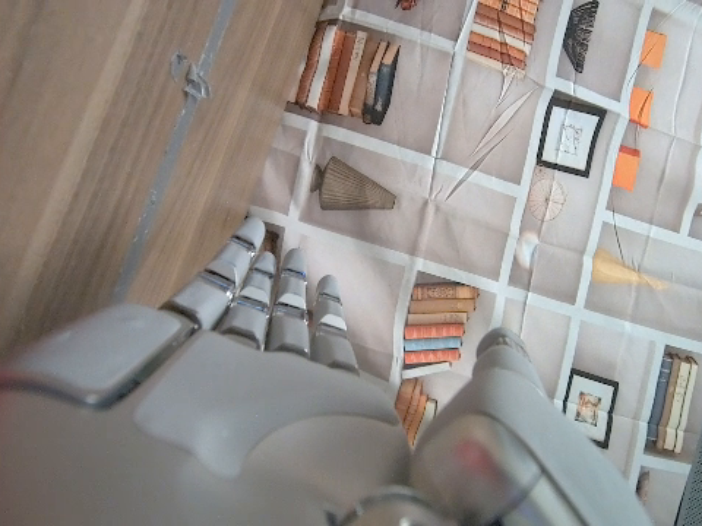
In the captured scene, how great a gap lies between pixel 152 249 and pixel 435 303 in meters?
0.414

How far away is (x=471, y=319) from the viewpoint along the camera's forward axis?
0.540 meters

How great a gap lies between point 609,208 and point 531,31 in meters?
0.298

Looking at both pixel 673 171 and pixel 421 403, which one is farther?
pixel 673 171

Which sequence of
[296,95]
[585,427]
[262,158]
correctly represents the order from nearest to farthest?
[262,158]
[296,95]
[585,427]

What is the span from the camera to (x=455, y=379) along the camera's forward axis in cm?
53.1

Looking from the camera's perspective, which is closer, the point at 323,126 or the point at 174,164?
the point at 174,164

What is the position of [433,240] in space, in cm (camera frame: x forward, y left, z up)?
(53.1, -13.1, 3.2)

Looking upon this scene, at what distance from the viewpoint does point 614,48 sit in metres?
0.574

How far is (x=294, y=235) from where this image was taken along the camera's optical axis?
50.2 cm

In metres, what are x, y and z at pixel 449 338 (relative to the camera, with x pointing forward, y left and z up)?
(0.538, -0.160, -0.115)

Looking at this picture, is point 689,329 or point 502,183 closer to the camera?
point 502,183

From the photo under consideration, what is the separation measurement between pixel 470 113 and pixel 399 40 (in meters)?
0.154

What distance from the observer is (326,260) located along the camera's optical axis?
51.1cm

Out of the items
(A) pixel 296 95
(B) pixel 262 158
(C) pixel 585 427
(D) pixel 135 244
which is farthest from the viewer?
(C) pixel 585 427

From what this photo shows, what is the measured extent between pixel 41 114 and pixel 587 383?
726 millimetres

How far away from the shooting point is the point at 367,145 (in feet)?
1.709

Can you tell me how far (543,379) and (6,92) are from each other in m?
0.670

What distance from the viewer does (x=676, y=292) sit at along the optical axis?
0.589 metres

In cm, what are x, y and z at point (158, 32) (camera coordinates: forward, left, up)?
(17.9, 10.7, 11.8)

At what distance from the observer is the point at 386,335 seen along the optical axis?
514 mm

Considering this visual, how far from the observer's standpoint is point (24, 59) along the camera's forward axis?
0.374 ft

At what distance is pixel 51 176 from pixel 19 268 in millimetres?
41
